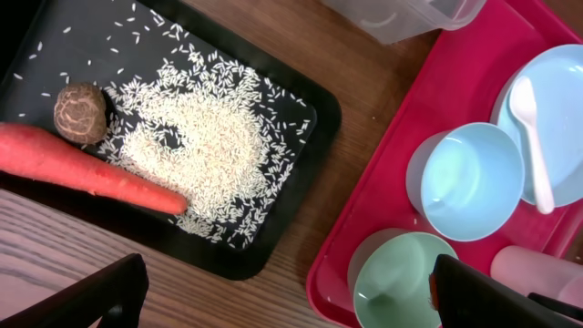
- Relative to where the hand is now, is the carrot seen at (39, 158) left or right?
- Left.
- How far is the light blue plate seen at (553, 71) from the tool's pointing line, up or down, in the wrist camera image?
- 2.0 cm up.
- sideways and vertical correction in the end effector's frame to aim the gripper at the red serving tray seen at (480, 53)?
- 20.8 cm right; 4.1 cm up.
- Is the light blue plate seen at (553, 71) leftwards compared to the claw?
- No.
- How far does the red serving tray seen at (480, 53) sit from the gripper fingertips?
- 34.6 cm.
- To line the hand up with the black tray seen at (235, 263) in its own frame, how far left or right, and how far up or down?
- 5.5 cm left; 14.2 cm down.
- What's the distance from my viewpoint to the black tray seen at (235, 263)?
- 29.0 cm.
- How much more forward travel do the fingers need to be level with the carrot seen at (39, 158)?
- 12.7 cm.
